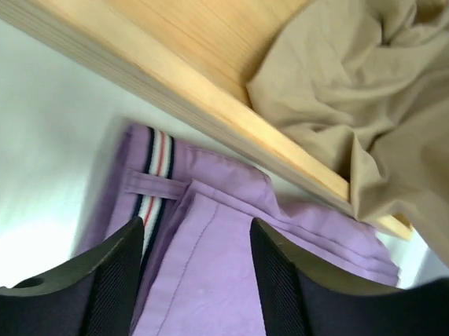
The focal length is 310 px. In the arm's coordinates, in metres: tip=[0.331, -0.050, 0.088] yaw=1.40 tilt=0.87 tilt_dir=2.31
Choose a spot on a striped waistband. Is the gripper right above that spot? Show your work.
Striped waistband: pixel (156, 168)
Where the gripper would land: (158, 209)
Gap right in the picture ~ 0.004 m
Gap up in the picture ~ 0.023 m
Picture right, in the arm's axes = (cos(yaw), sin(yaw)) = (cos(1.40), sin(1.40)) = (0.170, 0.985)
Picture up, in the arm's axes = (-sin(yaw), cos(yaw)) = (-0.985, 0.170)
Move = gap right * picture right + gap up * picture up = 0.004 * (0.170, 0.985) + 0.023 * (-0.985, 0.170) = (-0.022, 0.008) m
Target = tip + move = (0.331, -0.050) + (-0.022, 0.008) = (0.309, -0.042) m
Length of the move = sqrt((-0.022)**2 + 0.008**2) = 0.023 m
Lined up (within 0.02 m)? 0.023 >= 0.02, so no
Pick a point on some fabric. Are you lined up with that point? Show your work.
Fabric: pixel (210, 298)
Where the gripper would land: (158, 209)
Gap right in the picture ~ 0.042 m
Gap up in the picture ~ -0.075 m
Picture right, in the arm's axes = (cos(yaw), sin(yaw)) = (cos(1.40), sin(1.40)) = (0.170, 0.985)
Picture up, in the arm's axes = (-sin(yaw), cos(yaw)) = (-0.985, 0.170)
Move = gap right * picture right + gap up * picture up = 0.042 * (0.170, 0.985) + (-0.075) * (-0.985, 0.170) = (0.081, 0.029) m
Target = tip + move = (0.331, -0.050) + (0.081, 0.029) = (0.412, -0.021) m
Length of the move = sqrt(0.081**2 + 0.029**2) = 0.086 m
Lined up (within 0.02 m)? 0.086 >= 0.02, so no
